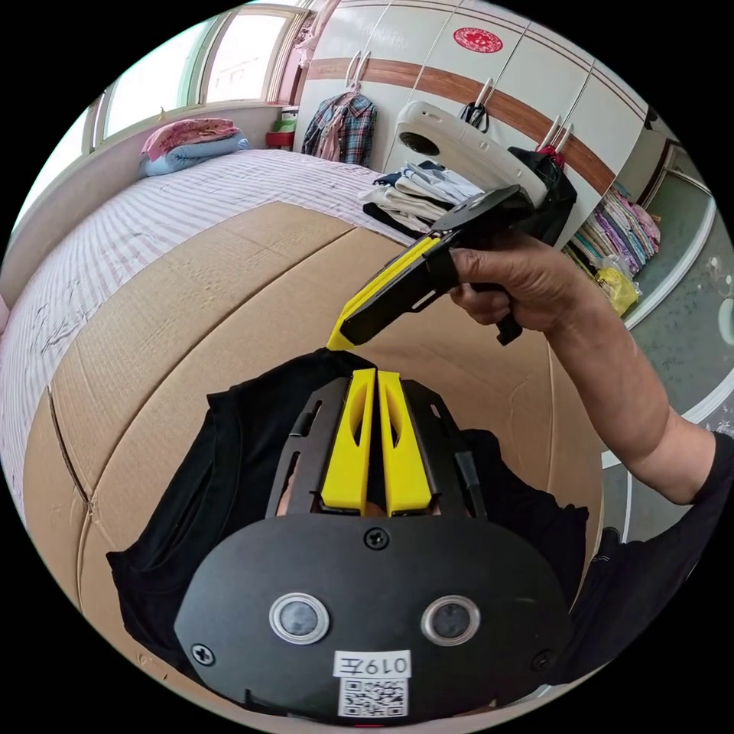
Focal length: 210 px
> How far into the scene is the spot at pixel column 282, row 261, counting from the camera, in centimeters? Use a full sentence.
The distance from the camera to the spot at pixel column 282, row 261 is 32.0 cm.
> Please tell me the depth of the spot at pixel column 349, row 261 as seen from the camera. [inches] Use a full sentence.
The distance between the lens and the spot at pixel column 349, row 261 is 14.1 in.
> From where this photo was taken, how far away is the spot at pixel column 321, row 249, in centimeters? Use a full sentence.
In camera coordinates, the spot at pixel column 321, row 249 has a depth of 36.0 cm.
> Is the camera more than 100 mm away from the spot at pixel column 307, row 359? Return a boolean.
true
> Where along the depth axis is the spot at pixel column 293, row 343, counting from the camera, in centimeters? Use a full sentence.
The depth of the spot at pixel column 293, row 343 is 25.3 cm.
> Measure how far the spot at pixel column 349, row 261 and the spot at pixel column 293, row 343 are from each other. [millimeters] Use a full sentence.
The real-world distance between the spot at pixel column 349, row 261 and the spot at pixel column 293, row 343 is approximately 204 mm.
